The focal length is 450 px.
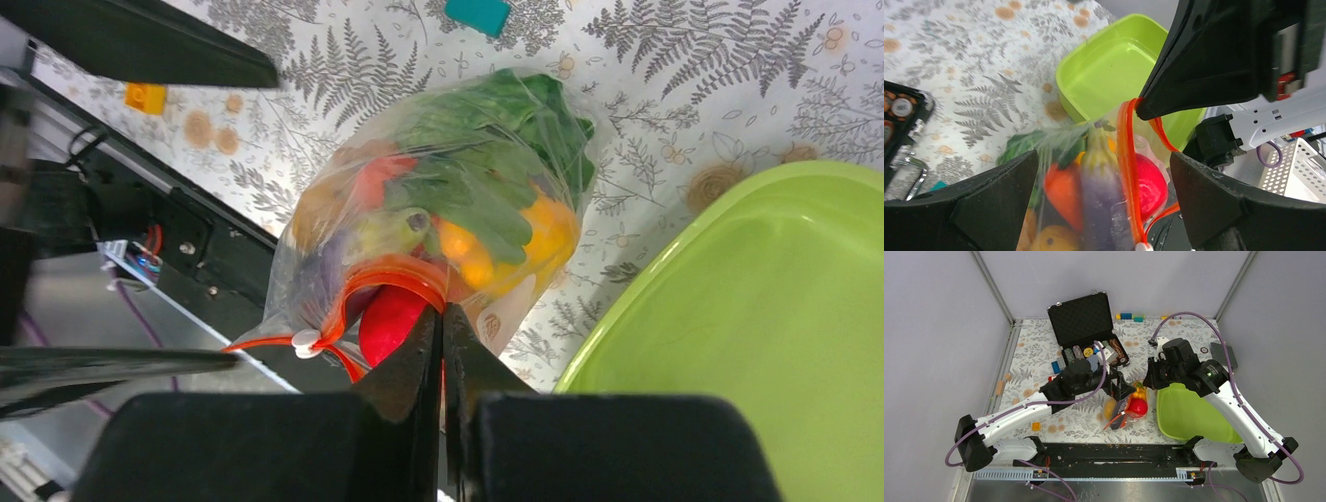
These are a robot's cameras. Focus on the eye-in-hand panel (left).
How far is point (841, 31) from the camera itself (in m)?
0.305

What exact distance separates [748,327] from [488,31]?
31.2cm

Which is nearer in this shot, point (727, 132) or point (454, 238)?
point (454, 238)

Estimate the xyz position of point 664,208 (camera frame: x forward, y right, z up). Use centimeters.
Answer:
(35.5, 17.3, 3.8)

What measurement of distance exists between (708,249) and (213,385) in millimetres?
535

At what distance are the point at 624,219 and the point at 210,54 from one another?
317 millimetres

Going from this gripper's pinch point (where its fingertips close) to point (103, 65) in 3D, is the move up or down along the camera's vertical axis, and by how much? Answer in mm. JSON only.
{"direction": "up", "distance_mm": 80}

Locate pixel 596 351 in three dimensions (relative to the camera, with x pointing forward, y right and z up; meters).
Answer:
(0.383, 0.128, -0.081)

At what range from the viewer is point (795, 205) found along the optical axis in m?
0.317

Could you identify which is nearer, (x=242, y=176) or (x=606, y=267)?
(x=606, y=267)

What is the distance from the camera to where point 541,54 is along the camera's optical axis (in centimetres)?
36.7

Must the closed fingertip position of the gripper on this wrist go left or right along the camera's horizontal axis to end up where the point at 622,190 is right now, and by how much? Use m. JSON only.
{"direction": "right", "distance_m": 0.143}

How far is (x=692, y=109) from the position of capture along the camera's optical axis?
13.37 inches

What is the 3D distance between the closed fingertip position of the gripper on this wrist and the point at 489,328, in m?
0.037

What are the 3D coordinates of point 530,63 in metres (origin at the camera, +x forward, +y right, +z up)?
(0.370, 0.070, 0.159)

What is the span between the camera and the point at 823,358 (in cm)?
33.4

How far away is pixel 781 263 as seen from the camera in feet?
1.092

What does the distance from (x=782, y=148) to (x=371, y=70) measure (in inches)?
13.34

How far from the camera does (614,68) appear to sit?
35.2 centimetres

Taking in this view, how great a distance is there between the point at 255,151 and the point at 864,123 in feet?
1.683

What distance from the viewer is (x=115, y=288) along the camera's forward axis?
21.73 inches

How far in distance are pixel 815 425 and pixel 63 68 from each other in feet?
2.770

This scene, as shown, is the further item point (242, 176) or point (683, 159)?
point (242, 176)

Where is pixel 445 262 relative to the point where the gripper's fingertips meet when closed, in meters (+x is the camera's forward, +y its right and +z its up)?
(0.010, 0.000, 0.016)

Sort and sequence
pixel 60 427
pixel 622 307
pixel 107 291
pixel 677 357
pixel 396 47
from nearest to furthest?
pixel 622 307, pixel 677 357, pixel 396 47, pixel 107 291, pixel 60 427

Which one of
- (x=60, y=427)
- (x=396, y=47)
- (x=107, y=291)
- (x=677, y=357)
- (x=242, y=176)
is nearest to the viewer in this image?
(x=677, y=357)

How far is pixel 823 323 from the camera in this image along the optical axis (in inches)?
13.01
